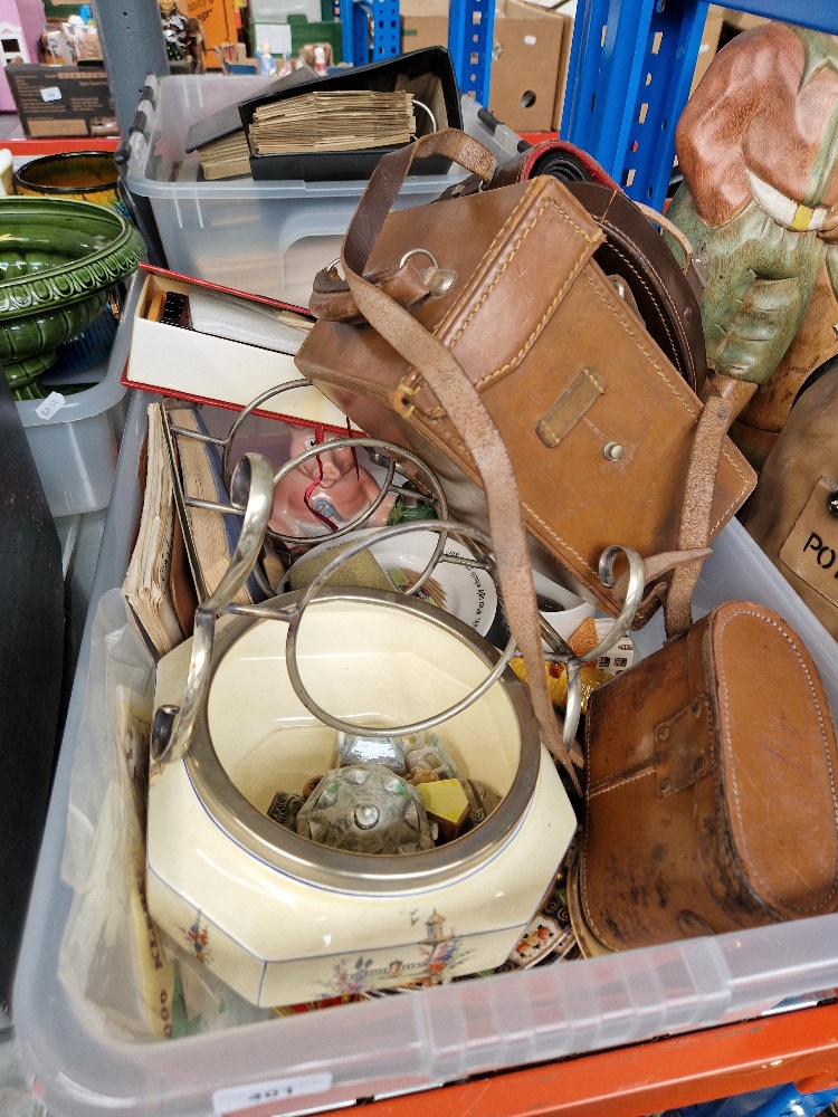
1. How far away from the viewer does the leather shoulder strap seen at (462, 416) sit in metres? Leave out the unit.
0.462
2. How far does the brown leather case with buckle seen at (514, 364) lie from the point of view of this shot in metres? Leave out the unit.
0.499
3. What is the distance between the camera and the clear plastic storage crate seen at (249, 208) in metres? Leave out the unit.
0.877
